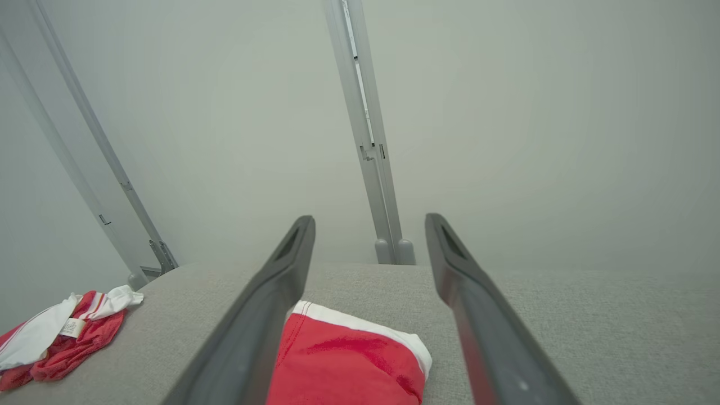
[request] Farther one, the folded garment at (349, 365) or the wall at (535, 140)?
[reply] wall
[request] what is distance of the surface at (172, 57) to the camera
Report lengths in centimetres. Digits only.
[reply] 76.4
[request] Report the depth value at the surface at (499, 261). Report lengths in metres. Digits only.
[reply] 0.671
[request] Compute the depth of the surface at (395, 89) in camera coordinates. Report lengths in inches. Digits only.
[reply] 23.4
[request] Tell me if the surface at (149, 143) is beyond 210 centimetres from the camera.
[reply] no
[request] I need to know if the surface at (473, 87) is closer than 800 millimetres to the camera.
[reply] yes
